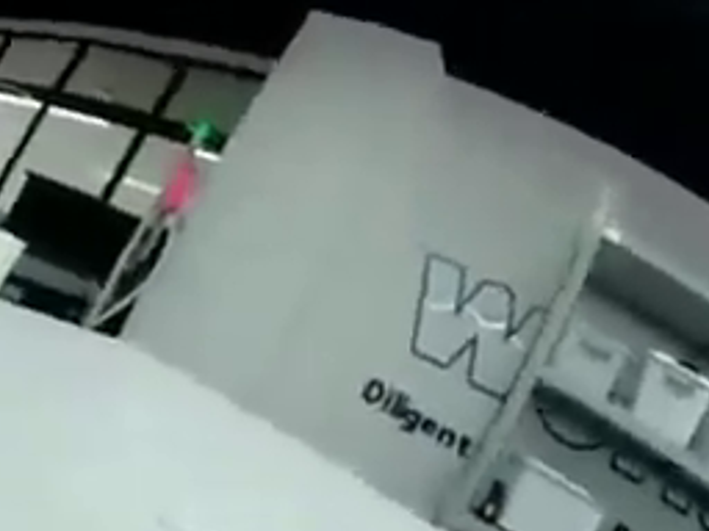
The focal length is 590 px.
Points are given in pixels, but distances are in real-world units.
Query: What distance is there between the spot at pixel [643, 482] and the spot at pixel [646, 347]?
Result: 0.58 m
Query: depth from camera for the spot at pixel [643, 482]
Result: 2.25 m
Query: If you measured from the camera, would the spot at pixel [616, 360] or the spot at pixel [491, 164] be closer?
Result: The spot at pixel [616, 360]
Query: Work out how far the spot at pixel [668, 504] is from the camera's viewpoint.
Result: 2.20 m
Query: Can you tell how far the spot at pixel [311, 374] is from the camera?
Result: 2.63 m
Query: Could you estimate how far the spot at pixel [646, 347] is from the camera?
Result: 2.39 m
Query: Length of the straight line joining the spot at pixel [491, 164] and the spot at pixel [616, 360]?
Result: 1.18 m
